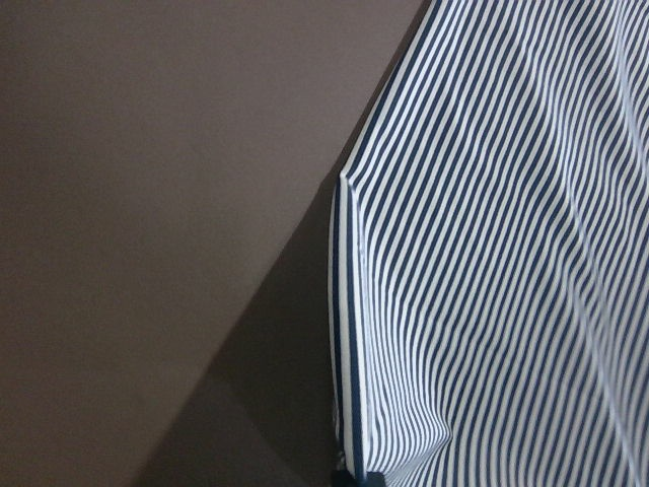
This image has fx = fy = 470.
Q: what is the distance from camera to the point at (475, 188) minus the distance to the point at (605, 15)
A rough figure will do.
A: -0.04 metres
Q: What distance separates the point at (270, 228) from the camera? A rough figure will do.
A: 0.21 metres
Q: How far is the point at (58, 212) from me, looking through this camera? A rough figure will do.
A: 0.18 metres
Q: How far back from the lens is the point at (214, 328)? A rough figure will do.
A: 0.20 metres
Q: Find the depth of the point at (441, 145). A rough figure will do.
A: 0.25 metres
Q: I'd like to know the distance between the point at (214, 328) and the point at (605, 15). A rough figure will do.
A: 0.30 metres
